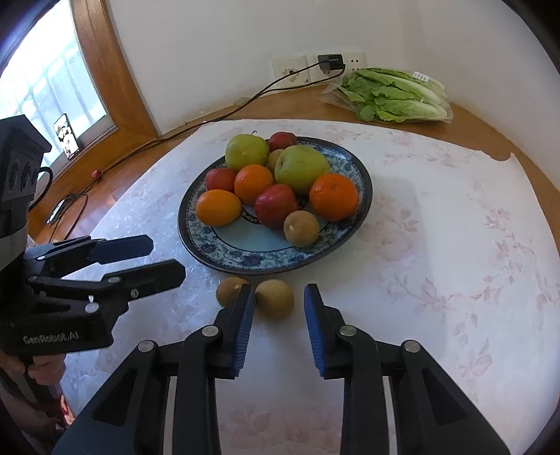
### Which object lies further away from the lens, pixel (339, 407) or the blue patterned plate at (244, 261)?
the blue patterned plate at (244, 261)

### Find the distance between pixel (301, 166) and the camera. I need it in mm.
about 159 mm

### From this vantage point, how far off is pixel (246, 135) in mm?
about 195 mm

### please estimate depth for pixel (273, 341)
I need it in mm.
about 123 mm

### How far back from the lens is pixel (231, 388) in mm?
about 107 mm

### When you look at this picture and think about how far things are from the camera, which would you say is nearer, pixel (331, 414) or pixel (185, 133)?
pixel (331, 414)

